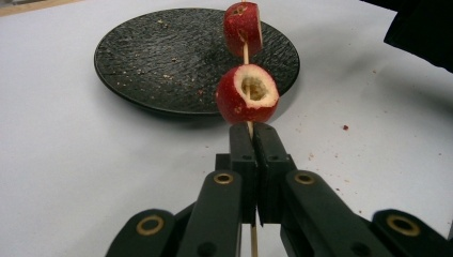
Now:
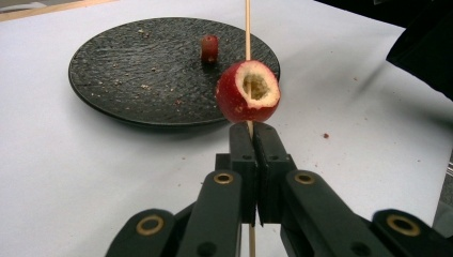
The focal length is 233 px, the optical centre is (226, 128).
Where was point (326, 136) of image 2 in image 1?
[346, 128]
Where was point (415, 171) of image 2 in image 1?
[436, 164]
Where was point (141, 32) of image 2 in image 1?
[160, 23]
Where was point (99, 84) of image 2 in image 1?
[123, 73]
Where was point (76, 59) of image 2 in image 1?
[100, 49]
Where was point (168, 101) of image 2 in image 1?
[190, 91]
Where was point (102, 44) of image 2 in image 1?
[123, 34]
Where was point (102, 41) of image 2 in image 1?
[123, 31]
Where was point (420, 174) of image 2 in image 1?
[441, 167]
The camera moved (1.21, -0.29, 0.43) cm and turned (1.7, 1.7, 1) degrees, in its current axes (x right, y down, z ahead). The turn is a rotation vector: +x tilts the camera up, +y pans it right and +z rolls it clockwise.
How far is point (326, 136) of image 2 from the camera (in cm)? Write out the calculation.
Match in image 1: (346, 128)
Lens distortion: small
Without the rotation = (346, 128) rotated by (-1.7, -1.7, -1) degrees = (337, 133)
Parallax in x = 337 - 326 = 11 px
Pixels from centre = 337 - 226 = 111 px
Depth = (focal length * move right - pixels from centre * move ahead) / parallax = (233 * 1.21 - 111 * 0.43) / 11 = (281.93 - 47.73) / 11 = 234.2 / 11 = 21.3 cm
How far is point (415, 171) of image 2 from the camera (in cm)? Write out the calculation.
Match in image 1: (436, 164)
Lens distortion: small
Without the rotation = (436, 164) rotated by (-1.7, -1.7, -1) degrees = (425, 167)
Parallax in x = 425 - 415 = 10 px
Pixels from centre = 425 - 226 = 199 px
Depth = (focal length * move right - pixels from centre * move ahead) / parallax = (233 * 1.21 - 199 * 0.43) / 10 = (281.93 - 85.57) / 10 = 196.36 / 10 = 19.6 cm
